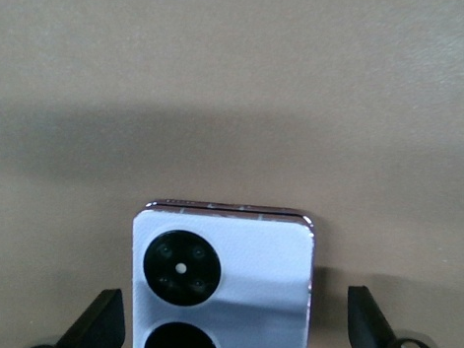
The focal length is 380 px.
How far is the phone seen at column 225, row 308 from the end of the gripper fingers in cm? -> 1.7 cm
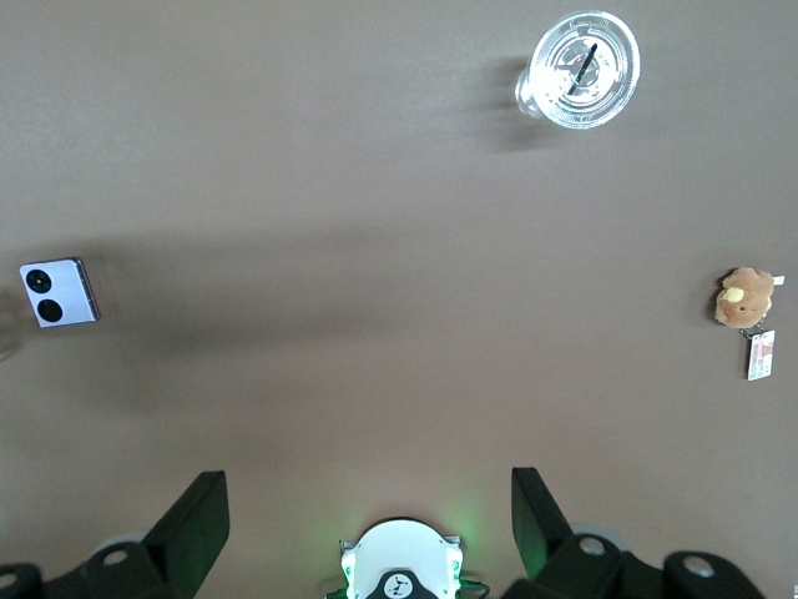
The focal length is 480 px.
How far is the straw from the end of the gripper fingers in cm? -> 40.2 cm
